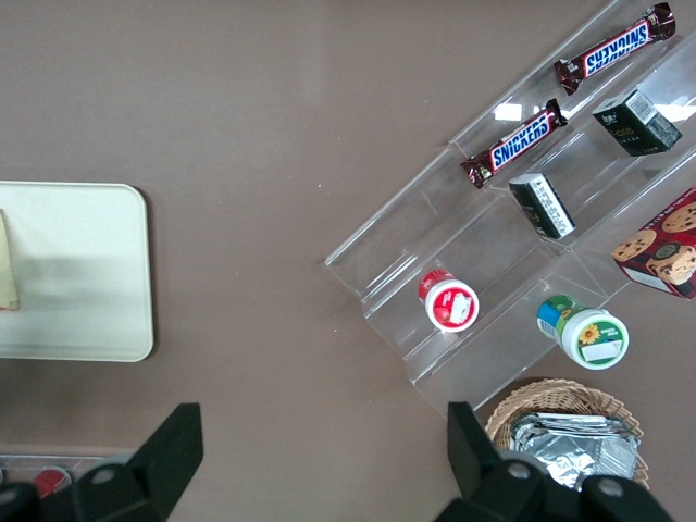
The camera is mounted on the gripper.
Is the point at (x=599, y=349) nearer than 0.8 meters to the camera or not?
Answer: yes
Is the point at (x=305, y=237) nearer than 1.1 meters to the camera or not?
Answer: yes
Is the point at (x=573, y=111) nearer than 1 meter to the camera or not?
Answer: yes
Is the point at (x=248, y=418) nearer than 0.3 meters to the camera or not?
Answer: no
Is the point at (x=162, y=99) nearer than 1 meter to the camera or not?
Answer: yes
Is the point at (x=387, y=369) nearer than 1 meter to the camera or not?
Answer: yes
